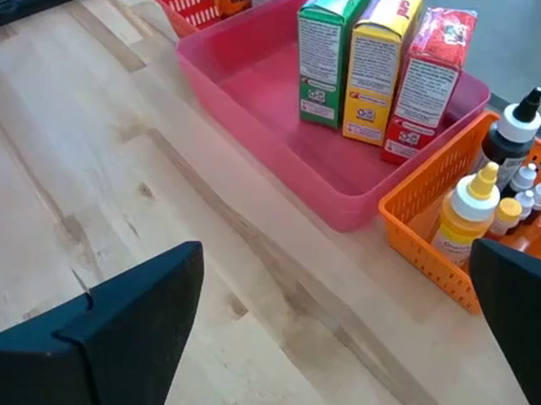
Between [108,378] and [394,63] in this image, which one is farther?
[394,63]

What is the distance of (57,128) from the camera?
1.447ft

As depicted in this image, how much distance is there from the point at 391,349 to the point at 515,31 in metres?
2.20

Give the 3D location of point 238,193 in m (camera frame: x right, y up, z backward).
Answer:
(-0.029, 0.009, -0.378)

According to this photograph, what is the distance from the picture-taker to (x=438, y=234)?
10.83 inches

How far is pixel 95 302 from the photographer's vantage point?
2.91 inches

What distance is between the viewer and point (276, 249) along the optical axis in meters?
0.34

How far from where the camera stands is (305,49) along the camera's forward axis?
0.35 m

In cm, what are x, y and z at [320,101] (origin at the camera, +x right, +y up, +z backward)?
(4.9, 9.8, -38.6)

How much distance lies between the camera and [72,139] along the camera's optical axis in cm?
43.1

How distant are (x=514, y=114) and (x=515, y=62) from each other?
187.5 centimetres

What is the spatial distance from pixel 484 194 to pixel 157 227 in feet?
0.86

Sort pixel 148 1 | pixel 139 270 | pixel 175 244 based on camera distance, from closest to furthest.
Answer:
pixel 139 270, pixel 175 244, pixel 148 1

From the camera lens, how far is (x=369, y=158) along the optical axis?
38.9 cm

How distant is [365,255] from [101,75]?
372 millimetres

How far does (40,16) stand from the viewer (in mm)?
569

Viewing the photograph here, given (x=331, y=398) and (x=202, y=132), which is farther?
(x=202, y=132)

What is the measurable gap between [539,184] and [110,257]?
35.6 centimetres

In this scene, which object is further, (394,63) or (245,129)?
(245,129)

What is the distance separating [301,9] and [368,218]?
7.08 inches

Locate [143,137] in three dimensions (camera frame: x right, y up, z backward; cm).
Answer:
(-12.8, 6.7, -42.6)

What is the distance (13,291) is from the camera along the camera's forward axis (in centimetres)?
33.8

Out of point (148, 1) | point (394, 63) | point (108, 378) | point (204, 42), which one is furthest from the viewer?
point (148, 1)
